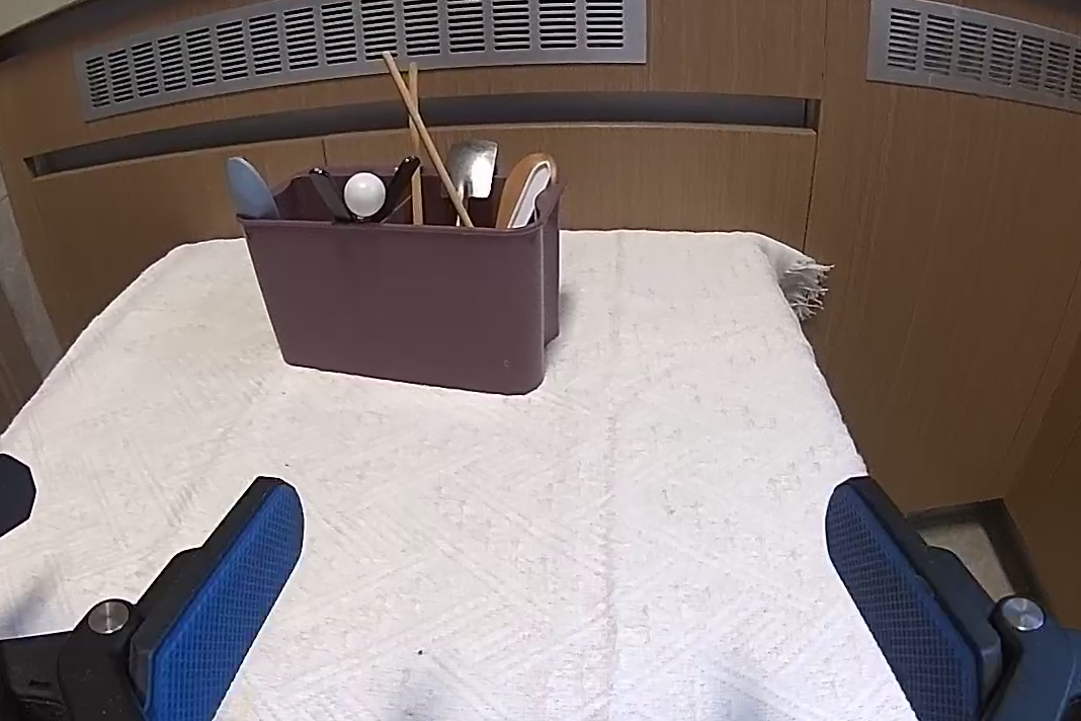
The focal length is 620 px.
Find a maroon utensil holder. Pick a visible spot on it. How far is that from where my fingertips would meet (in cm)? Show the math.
Where the fingertips would meet: at (568, 470), depth ≈ 12.9 cm
Maroon utensil holder: at (434, 303), depth ≈ 33.2 cm
Forward = object depth - fingertip depth = 33.2 - 12.9 = 20.3 cm
Right of the fingertips ≈ -7.1 cm
Down from the fingertips ≈ -3.4 cm
Total distance = sqrt(forward^2 + right^2 + down^2) = sqrt(20.3^2 + (-7.1)^2 + (-3.4)^2) = 21.8 cm
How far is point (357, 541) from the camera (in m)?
0.263
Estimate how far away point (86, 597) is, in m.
0.212
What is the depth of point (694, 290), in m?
0.455
